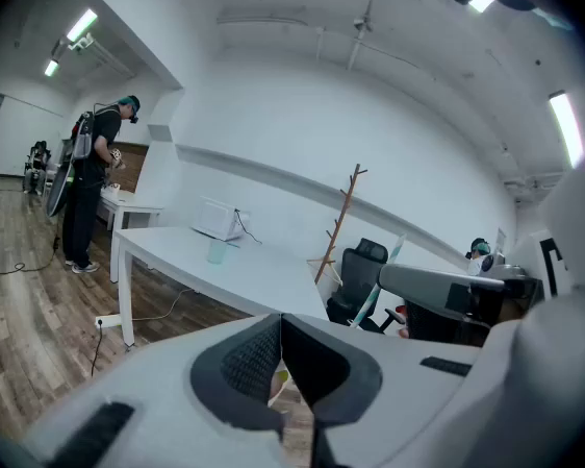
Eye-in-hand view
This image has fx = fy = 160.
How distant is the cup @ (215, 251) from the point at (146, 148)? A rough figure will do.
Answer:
231 cm
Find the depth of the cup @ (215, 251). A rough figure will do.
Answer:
63 cm
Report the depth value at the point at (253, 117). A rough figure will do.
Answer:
138 cm
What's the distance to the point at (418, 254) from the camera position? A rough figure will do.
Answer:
159 cm
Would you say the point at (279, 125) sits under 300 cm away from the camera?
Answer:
Yes
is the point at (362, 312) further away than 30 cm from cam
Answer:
No
